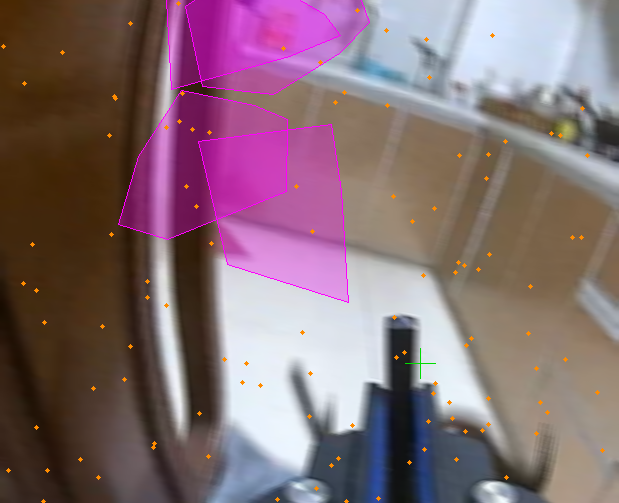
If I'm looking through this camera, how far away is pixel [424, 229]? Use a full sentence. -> The camera sees pixel [424, 229] at a depth of 2.20 m.
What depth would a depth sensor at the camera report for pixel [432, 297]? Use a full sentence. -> The distance from the camera to pixel [432, 297] is 2.02 m.
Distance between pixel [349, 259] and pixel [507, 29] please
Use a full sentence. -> The vector from pixel [349, 259] to pixel [507, 29] has a length of 1.37 m.
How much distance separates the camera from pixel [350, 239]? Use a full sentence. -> The depth of pixel [350, 239] is 2.24 m.
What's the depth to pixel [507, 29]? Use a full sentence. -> The distance from the camera to pixel [507, 29] is 2.14 m.
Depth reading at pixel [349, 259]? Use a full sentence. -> Pixel [349, 259] is at a depth of 2.20 m.
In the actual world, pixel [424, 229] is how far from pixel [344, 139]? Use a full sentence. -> Measured point to point, pixel [424, 229] and pixel [344, 139] are 0.54 m apart.
